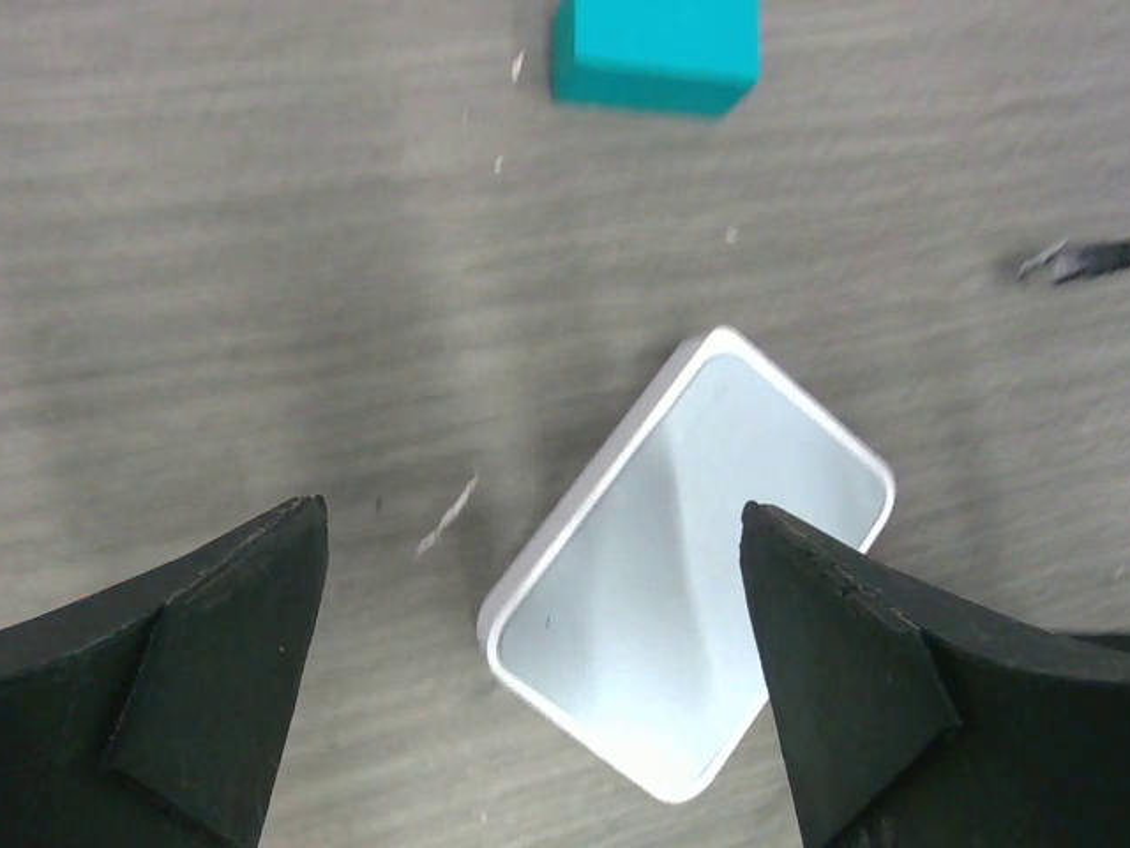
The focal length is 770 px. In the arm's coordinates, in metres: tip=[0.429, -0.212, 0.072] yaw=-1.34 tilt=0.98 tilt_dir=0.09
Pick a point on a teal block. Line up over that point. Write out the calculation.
Teal block: pixel (652, 53)
Where the gripper would land: (491, 514)
Gap right in the picture ≈ 0.034 m
Gap up in the picture ≈ 0.116 m
Picture right, in the arm's axes = (cos(yaw), sin(yaw)) = (cos(-1.34), sin(-1.34)) = (0.229, -0.973)
Picture up, in the arm's axes = (-sin(yaw), cos(yaw)) = (0.973, 0.229)
Move = gap right × picture right + gap up × picture up = 0.034 × (0.229, -0.973) + 0.116 × (0.973, 0.229) = (0.121, -0.007) m
Target = tip + move = (0.429, -0.212) + (0.121, -0.007) = (0.550, -0.219) m
Length of the move = √(0.121² + (-0.007)²) = 0.121 m
Lined up before the move (within 0.02 m)? 0.121 ≥ 0.02, so no
